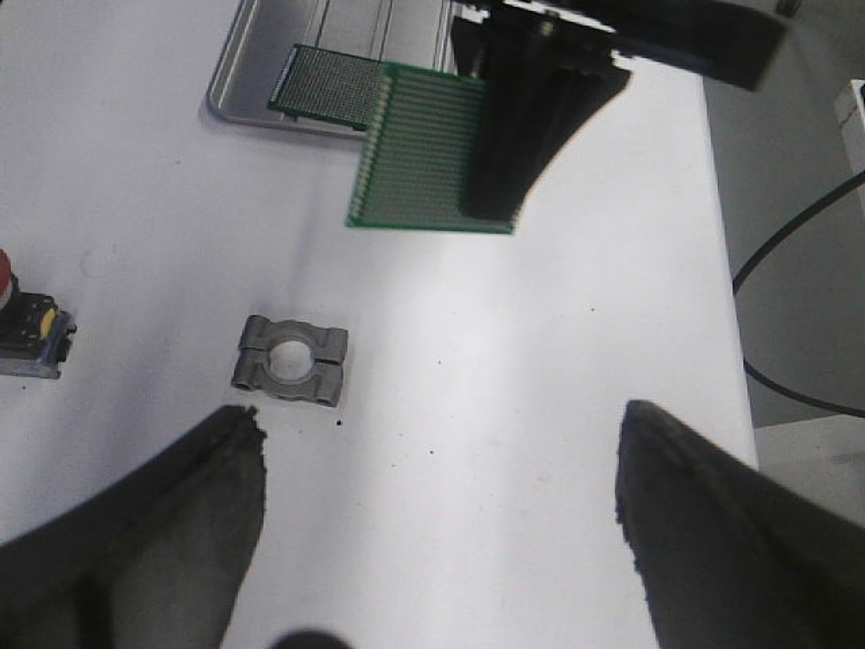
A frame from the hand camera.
Query: What would you say the width of the grey clamp block at (x=262, y=334) is?
A: 0.022m B: 0.034m C: 0.053m
Result: C
Query: What's the distance from my viewpoint to the grey clamp block at (x=262, y=334)?
A: 0.340m B: 0.182m C: 0.638m D: 1.197m
Result: A
Query: How far apart are the grey clamp block at (x=262, y=334) and the silver tray at (x=388, y=30) in real space, point to point?
A: 0.250m B: 0.118m C: 0.055m
Result: A
Query: Give me the range from the camera to the silver tray at (x=388, y=30).
A: 0.469m B: 1.022m
Result: A
